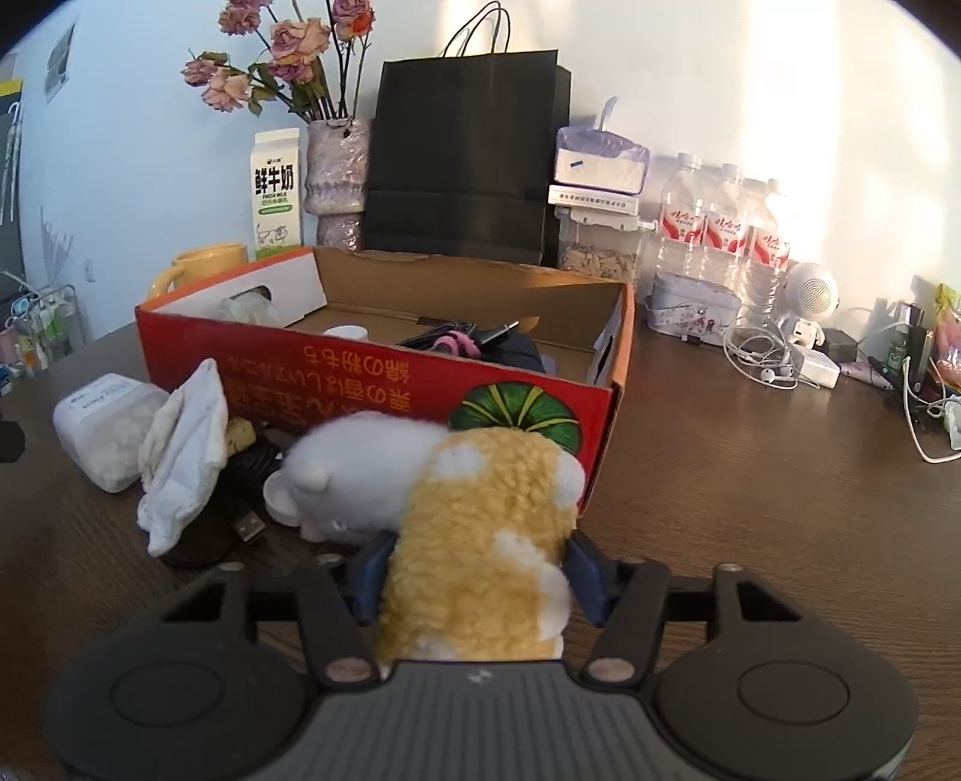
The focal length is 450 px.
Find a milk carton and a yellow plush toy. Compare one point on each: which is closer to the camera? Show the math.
Milk carton: pixel (275, 158), depth ≈ 49.9 cm
Yellow plush toy: pixel (475, 578), depth ≈ 10.3 cm
Comparison: 10.3 < 49.9
Closer: yellow plush toy
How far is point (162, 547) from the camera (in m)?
0.144
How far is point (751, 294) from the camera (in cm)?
50.1
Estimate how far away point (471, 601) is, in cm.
10.0
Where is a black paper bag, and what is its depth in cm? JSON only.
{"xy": [465, 131], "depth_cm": 46.7}
